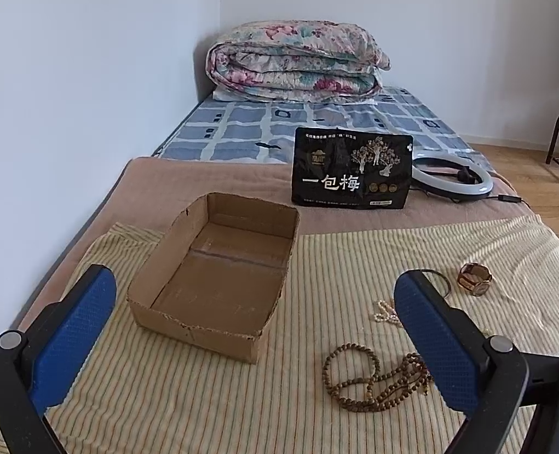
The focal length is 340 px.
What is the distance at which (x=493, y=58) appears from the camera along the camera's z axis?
5.048ft

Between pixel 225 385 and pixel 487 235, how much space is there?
0.54 m

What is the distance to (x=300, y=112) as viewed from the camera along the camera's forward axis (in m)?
1.20

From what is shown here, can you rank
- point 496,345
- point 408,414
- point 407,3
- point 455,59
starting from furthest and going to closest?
point 455,59 > point 407,3 > point 408,414 > point 496,345

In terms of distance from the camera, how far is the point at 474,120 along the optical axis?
1.78 metres

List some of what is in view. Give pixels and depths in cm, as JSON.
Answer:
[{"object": "watch", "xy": [476, 279], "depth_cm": 48.6}, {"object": "open cardboard box", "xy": [217, 278], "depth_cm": 48.1}]

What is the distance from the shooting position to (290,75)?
1241 millimetres

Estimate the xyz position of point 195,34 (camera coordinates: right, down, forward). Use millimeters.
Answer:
(-323, -747, 1139)

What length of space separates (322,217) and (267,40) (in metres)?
0.85

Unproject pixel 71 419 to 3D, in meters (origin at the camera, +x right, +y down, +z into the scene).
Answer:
(-0.220, 0.229, 0.280)

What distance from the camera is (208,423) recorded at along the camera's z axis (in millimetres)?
312

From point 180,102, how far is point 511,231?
1.07 meters

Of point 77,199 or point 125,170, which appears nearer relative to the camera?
point 77,199

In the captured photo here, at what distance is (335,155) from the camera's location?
24.43 inches

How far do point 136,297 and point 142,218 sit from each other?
9.51 inches

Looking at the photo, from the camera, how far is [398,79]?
167.2 centimetres

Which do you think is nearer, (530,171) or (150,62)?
(150,62)

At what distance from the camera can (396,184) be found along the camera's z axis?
0.63m
